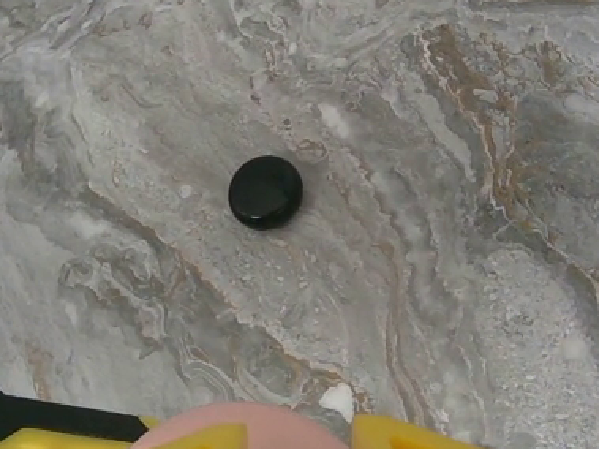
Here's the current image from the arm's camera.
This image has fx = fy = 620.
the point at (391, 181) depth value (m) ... 0.38
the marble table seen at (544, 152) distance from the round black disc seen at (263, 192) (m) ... 0.17
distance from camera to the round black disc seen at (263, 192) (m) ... 0.39
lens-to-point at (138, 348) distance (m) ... 0.40
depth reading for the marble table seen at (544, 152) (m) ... 0.35
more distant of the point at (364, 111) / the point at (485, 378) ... point at (364, 111)
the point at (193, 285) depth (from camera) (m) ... 0.40
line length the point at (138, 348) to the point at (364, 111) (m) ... 0.21
